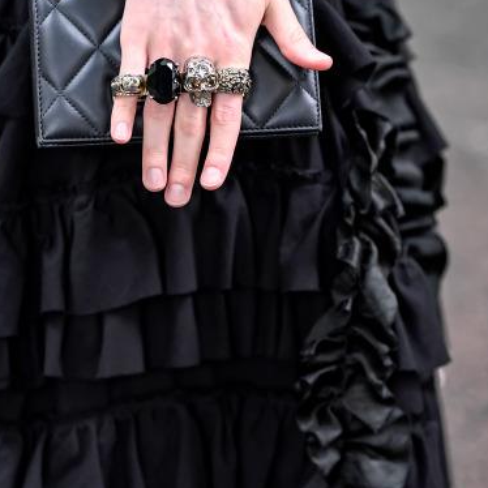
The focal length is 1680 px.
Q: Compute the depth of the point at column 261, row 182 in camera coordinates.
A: Approximately 1.134m
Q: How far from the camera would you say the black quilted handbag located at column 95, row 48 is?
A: Approximately 1.049m
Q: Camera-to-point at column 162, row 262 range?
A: Approximately 1.120m
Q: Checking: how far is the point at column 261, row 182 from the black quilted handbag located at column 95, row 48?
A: Approximately 0.163m
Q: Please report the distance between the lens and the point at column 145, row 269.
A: Approximately 1.107m
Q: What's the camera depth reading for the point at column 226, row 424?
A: Approximately 1.172m
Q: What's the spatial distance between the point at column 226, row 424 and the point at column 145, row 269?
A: Approximately 0.143m
